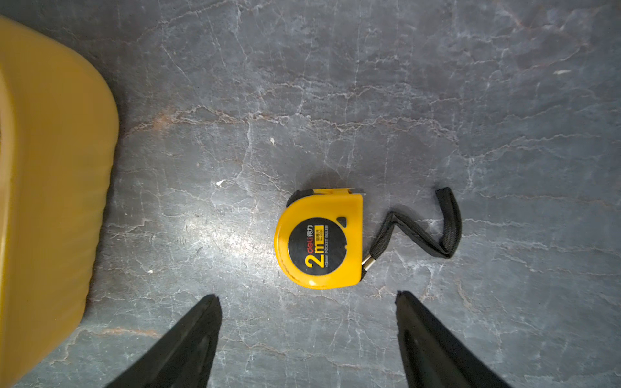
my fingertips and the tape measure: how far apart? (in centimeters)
4 cm.

